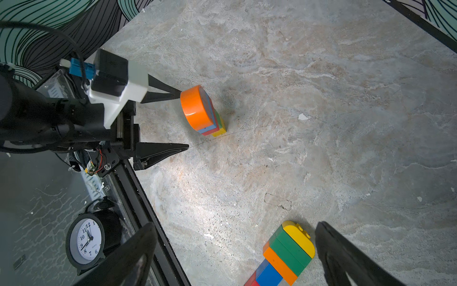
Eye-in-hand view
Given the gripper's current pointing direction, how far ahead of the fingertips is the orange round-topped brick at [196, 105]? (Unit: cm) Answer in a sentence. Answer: The fingertips would come level with the orange round-topped brick at [196, 105] after a forward move of 17.3 centimetres.
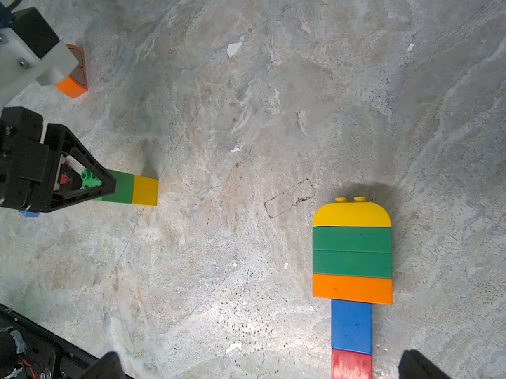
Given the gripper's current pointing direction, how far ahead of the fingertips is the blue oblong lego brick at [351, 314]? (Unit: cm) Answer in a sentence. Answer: The fingertips would come level with the blue oblong lego brick at [351, 314] after a forward move of 11.0 centimetres.
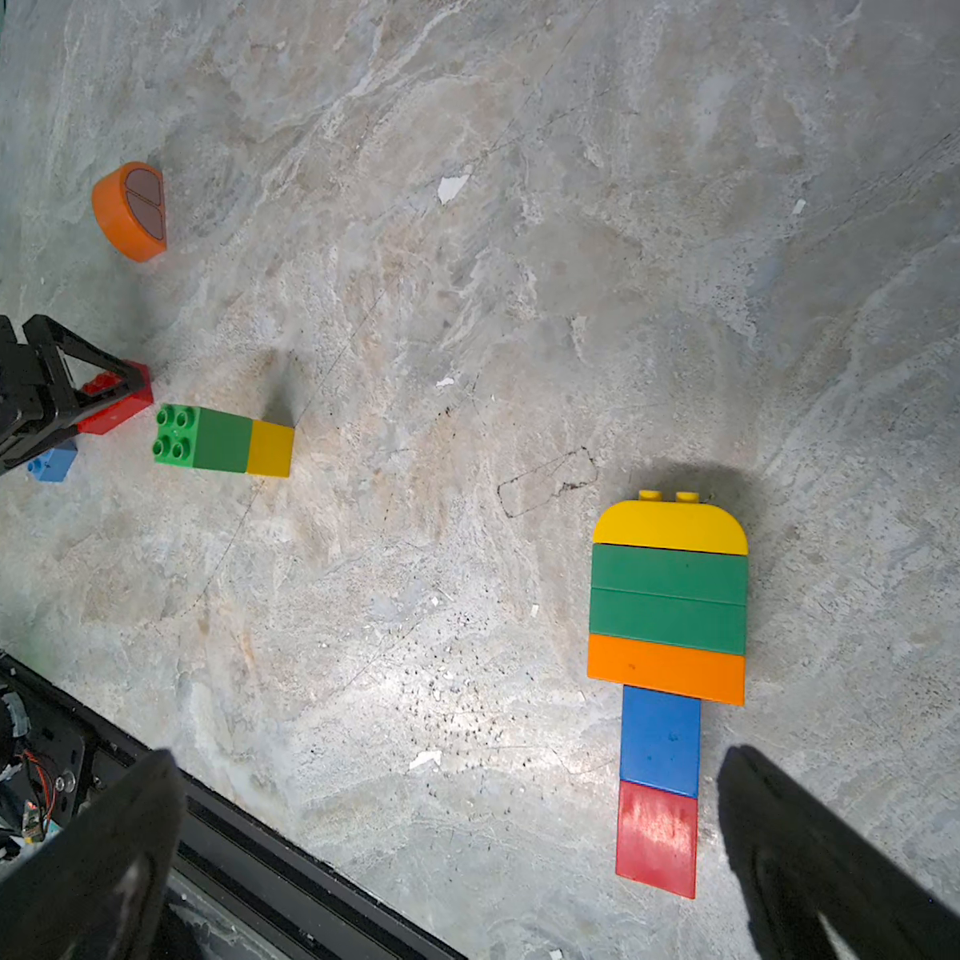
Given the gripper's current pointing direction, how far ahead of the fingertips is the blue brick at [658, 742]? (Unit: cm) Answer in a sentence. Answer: The fingertips would come level with the blue brick at [658, 742] after a forward move of 10.1 centimetres.
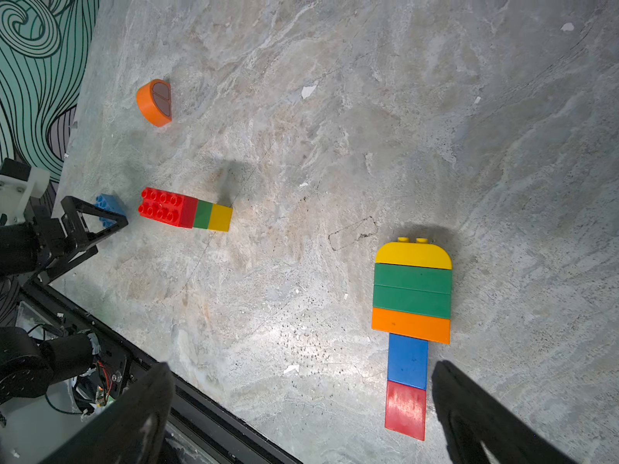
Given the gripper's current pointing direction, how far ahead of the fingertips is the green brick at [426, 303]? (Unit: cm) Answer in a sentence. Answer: The fingertips would come level with the green brick at [426, 303] after a forward move of 11.5 centimetres.
